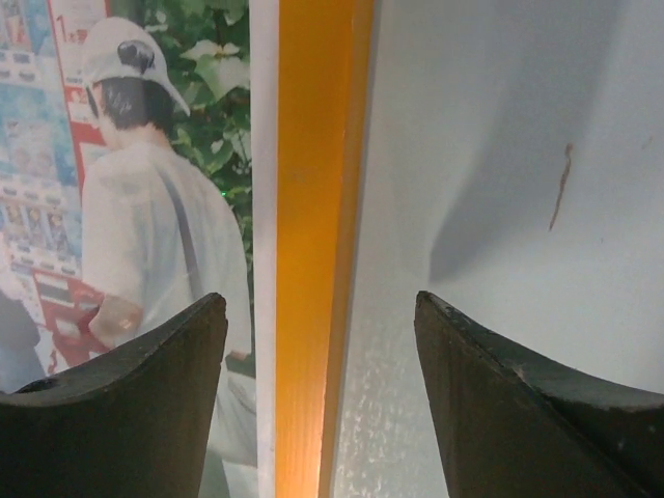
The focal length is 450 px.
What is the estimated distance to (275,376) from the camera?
183 millimetres

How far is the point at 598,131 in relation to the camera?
12.1cm

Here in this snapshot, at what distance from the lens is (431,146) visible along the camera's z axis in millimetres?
136

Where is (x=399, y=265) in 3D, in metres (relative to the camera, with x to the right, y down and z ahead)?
(0.023, 0.006, 0.155)

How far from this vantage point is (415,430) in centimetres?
18.4

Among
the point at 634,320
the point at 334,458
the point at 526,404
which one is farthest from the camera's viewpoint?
the point at 334,458

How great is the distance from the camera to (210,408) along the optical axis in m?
0.127

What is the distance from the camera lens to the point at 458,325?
0.111m

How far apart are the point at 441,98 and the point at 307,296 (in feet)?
0.260

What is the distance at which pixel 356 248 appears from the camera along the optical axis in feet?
0.515

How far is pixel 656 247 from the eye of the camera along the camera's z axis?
5.06 inches

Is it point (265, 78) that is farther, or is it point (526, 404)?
point (265, 78)

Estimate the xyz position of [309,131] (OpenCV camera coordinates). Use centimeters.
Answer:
(-0.7, -3.5, 13.4)

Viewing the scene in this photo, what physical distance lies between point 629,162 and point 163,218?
0.155m

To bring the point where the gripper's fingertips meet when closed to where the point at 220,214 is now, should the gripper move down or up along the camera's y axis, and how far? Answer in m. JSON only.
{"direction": "up", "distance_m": 0.031}

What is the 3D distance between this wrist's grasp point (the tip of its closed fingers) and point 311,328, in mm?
21

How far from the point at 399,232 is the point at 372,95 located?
45mm

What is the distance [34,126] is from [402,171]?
14.6 centimetres

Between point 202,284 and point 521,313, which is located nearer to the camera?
point 521,313

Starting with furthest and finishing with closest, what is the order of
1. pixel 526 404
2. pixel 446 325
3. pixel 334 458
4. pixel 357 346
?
pixel 334 458
pixel 357 346
pixel 446 325
pixel 526 404

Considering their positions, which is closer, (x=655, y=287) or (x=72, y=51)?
(x=655, y=287)

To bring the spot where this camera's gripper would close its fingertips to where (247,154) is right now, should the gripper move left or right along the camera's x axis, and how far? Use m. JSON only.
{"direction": "left", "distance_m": 0.024}

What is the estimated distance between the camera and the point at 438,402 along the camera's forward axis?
121mm

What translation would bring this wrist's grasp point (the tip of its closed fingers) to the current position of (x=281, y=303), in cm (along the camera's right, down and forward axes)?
(-1.5, 0.2, 1.7)

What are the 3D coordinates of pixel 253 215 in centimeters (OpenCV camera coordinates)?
(-2.7, -1.2, 15.5)

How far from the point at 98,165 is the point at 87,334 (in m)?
0.092
